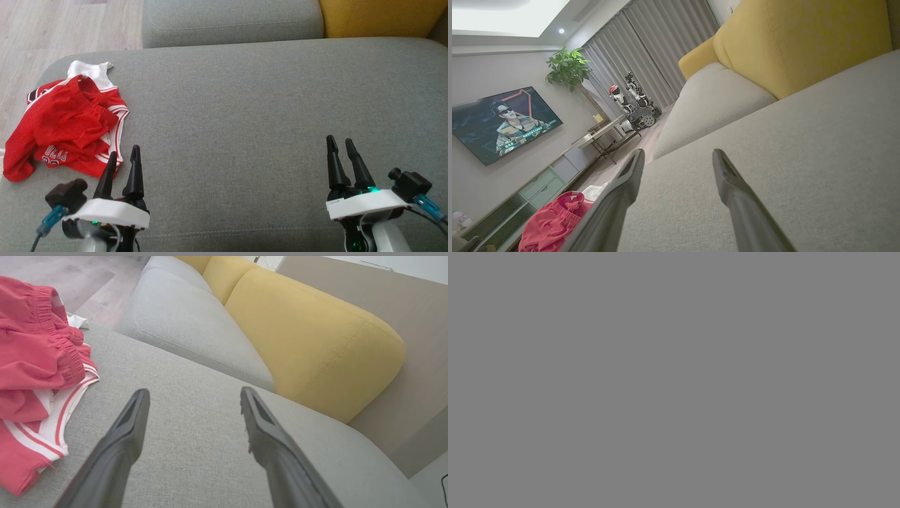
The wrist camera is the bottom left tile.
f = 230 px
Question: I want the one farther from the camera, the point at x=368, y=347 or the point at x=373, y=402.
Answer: The point at x=373, y=402

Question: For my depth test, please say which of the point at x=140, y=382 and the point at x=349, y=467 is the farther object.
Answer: The point at x=349, y=467

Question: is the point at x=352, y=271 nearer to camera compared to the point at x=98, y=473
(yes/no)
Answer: No

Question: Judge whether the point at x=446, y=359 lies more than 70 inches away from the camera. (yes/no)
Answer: No

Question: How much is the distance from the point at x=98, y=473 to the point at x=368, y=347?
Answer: 33.6 inches

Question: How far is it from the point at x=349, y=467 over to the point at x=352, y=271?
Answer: 43.9 inches

